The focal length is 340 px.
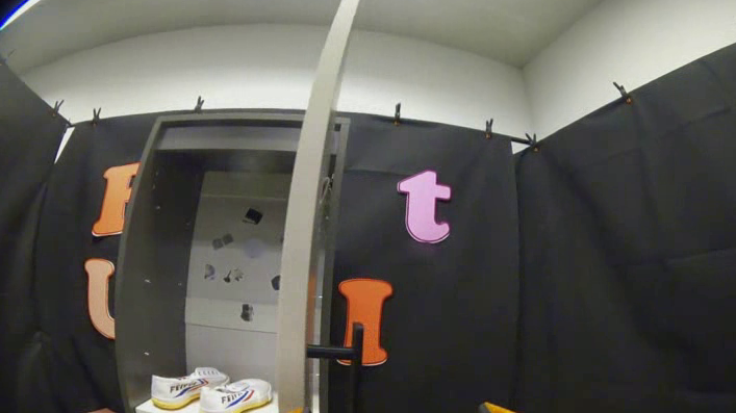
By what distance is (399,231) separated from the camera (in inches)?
44.38

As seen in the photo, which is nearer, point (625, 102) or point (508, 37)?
point (625, 102)

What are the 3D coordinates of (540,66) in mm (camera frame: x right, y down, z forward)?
(1036, -1092, 1813)

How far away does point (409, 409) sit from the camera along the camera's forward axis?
0.913m

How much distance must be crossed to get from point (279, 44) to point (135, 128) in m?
1.135

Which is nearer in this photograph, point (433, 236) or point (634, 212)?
point (634, 212)

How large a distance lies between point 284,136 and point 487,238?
33.69 inches

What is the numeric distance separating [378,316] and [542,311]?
572mm

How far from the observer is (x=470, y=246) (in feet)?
3.755

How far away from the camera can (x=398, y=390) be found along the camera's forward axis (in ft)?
3.066

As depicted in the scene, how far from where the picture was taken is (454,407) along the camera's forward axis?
92.7 cm

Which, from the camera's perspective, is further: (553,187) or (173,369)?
(553,187)

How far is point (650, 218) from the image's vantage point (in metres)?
0.701

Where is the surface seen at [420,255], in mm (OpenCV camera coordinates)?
(171, 183, 1108)

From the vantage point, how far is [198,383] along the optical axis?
0.528 metres

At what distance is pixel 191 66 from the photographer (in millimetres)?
1723

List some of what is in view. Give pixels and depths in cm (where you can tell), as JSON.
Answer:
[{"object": "bar handle", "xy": [354, 392]}, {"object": "door", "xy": [310, 299]}, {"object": "cabinet", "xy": [152, 278], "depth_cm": 57.7}]

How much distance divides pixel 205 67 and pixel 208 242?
1541 mm
